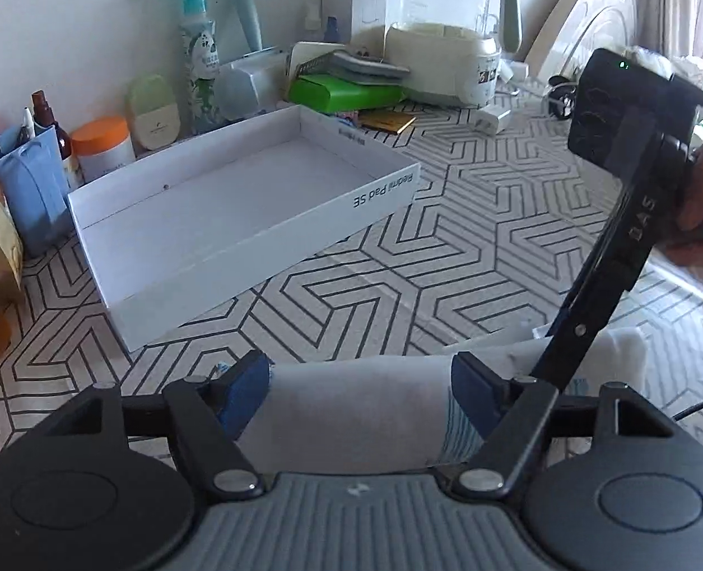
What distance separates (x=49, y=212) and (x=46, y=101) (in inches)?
6.10

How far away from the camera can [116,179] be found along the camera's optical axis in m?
0.353

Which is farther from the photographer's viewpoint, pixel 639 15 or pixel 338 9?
pixel 639 15

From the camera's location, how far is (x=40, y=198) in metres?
0.285

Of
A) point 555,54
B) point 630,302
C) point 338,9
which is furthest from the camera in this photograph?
point 555,54

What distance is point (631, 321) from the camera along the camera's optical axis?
278mm

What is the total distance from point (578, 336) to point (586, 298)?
1.9cm

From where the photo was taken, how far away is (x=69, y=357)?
249 millimetres

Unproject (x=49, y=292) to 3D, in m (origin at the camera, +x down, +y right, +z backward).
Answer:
(0.010, -0.257, -0.288)

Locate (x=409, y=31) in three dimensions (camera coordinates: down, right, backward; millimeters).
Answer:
(-356, 81, -508)

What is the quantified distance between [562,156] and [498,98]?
0.184 m

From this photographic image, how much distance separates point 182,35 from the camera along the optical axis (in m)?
0.421

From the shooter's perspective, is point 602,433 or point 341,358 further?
point 341,358

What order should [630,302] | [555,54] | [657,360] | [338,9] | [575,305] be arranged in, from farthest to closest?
[555,54] > [338,9] > [630,302] > [657,360] > [575,305]

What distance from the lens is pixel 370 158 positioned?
0.394 metres

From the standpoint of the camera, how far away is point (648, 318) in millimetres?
280

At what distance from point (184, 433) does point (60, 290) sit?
30.2 cm

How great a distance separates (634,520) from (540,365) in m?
0.150

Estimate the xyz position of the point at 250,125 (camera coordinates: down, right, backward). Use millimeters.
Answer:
(-173, -110, -422)

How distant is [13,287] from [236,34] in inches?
16.02

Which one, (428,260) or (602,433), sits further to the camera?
(428,260)

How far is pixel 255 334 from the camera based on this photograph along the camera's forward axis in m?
0.272

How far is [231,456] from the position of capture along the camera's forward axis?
71mm
